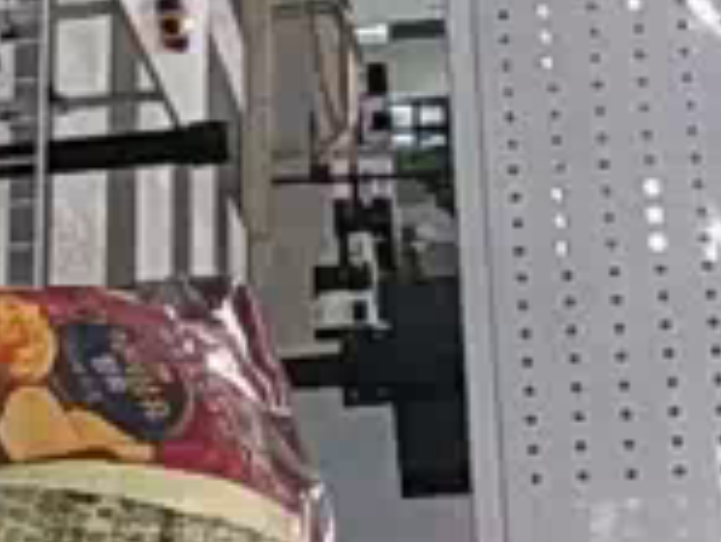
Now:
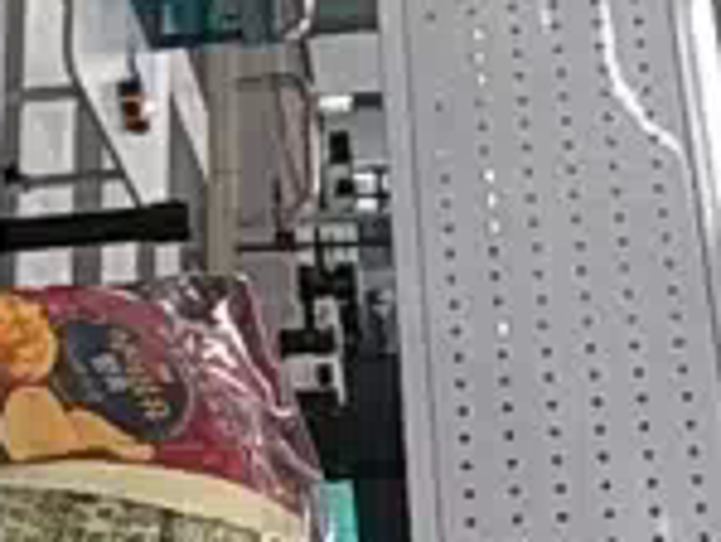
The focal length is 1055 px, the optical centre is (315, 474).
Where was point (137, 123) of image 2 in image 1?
[176, 40]
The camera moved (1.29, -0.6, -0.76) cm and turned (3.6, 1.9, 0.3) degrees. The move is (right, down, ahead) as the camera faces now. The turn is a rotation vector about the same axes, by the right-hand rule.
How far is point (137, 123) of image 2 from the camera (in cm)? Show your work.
Same point in image 1: (176, 40)
Lens distortion: small
With the camera's turn undone = (176, 40) rotated by (-3.6, -1.9, -0.3) degrees = (142, 115)
Shift in y = 115 - 123 = -8 px, too small to triangulate
Depth ~ 187.3 cm
